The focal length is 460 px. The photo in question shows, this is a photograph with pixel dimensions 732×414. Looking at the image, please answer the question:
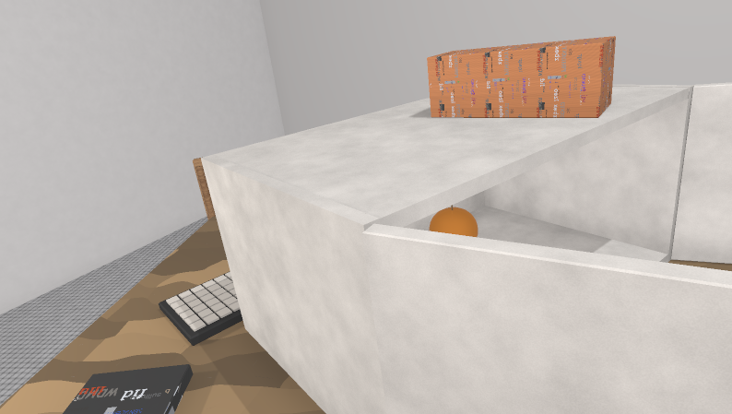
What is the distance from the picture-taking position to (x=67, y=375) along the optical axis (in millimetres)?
566

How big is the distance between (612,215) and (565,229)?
0.078 m

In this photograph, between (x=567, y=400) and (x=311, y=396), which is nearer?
(x=567, y=400)

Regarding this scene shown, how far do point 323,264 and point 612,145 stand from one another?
0.496 meters

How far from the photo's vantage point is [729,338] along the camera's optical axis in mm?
195

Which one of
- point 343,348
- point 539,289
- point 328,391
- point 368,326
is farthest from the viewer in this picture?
point 328,391

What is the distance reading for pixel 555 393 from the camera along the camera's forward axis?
0.251m

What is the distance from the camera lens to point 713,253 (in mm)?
618

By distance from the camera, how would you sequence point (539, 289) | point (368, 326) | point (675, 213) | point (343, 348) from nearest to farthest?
1. point (539, 289)
2. point (368, 326)
3. point (343, 348)
4. point (675, 213)

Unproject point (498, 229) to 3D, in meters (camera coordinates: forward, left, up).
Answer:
(0.772, -0.222, -0.037)

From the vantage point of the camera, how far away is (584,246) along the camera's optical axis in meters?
0.682

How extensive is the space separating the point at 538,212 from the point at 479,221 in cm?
9.8

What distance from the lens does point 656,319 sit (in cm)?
20.8

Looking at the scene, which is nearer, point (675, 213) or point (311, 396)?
point (311, 396)

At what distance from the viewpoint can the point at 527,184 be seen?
78.1 cm

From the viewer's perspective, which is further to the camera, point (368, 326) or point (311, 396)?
point (311, 396)

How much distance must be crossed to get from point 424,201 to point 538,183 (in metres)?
0.509

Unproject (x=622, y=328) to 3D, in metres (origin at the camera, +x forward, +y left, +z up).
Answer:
(0.218, -0.121, -0.057)

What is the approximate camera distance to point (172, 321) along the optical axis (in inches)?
25.12

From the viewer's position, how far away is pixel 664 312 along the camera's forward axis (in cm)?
20.5

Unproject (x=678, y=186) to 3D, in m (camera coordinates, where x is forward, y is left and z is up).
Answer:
(0.601, -0.405, 0.026)

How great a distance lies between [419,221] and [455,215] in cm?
10.1

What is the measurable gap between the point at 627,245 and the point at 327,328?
0.500m
